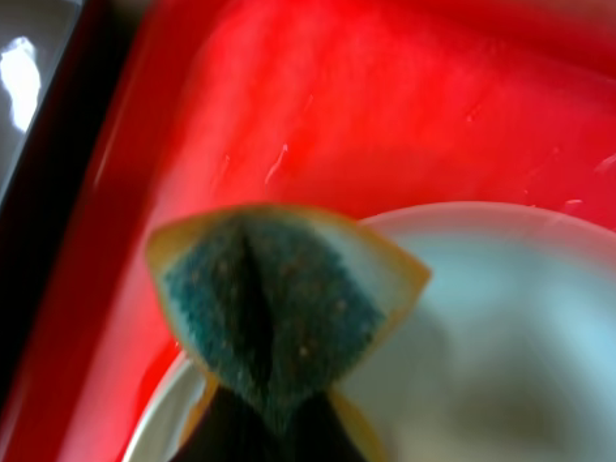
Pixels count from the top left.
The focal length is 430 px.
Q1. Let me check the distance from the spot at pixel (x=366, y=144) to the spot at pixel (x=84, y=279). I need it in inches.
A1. Roughly 3.8 inches.

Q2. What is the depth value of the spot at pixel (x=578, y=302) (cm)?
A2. Roughly 14.0 centimetres.

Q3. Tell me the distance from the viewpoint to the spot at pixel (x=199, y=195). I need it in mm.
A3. Roughly 127 millimetres.

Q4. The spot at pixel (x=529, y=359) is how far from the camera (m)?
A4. Roughly 0.137 metres.

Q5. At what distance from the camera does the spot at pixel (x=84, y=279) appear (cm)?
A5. Roughly 11.9 centimetres.

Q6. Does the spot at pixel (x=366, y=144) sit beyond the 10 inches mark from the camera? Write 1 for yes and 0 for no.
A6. 0

